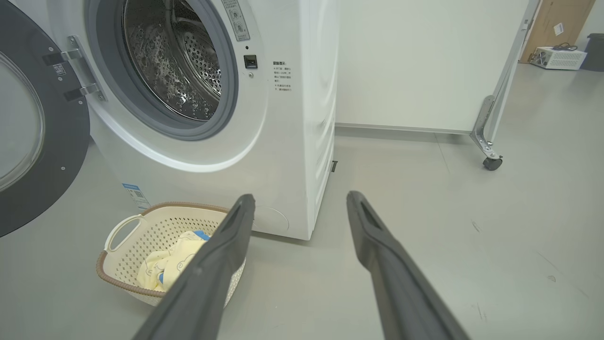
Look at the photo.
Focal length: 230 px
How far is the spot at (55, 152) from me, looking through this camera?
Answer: Approximately 46.3 centimeters.
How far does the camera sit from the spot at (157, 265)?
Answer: Maybe 52.5 centimeters.
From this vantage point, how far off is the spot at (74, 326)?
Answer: 50.3 centimeters from the camera.
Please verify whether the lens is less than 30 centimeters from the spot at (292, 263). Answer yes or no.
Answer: no
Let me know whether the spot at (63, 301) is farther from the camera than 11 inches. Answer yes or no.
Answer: yes
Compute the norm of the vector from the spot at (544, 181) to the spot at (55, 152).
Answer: Best guess: 141.8 centimeters.
